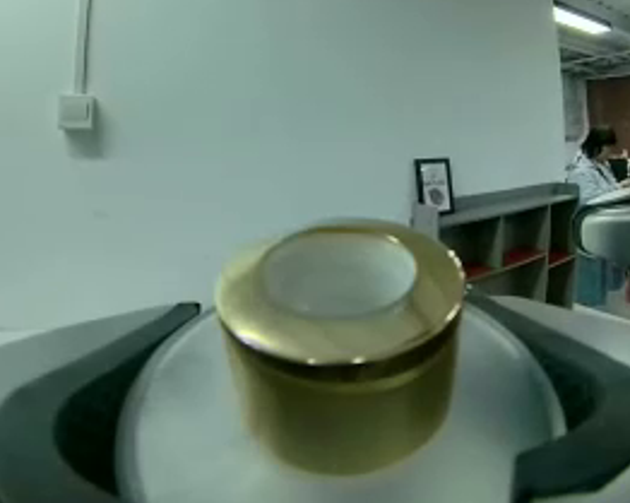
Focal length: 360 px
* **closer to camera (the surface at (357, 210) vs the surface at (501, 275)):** The surface at (357, 210)
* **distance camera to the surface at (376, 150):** 1111 millimeters
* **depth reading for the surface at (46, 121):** 754 millimeters
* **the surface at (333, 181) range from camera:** 1081 millimeters
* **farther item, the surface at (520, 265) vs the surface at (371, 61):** The surface at (520, 265)
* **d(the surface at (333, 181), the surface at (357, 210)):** 126 millimeters
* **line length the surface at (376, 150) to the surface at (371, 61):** 292 millimeters
